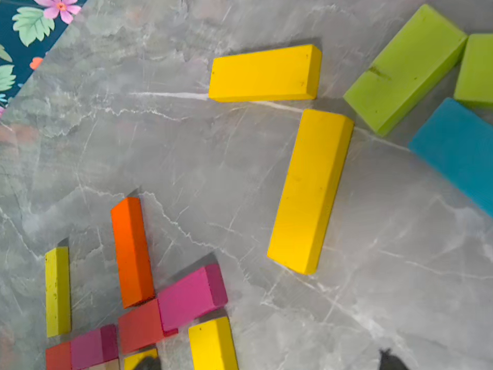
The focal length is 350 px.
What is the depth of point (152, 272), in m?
0.315
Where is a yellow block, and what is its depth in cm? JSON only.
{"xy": [317, 157], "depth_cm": 20.8}
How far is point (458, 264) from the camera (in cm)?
16.9
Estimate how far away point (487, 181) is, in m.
0.155
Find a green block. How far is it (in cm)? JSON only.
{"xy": [421, 53], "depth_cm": 18.0}
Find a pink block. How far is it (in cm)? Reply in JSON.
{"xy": [196, 295], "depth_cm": 25.6}
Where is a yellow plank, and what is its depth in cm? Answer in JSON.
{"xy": [272, 75], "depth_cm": 23.7}
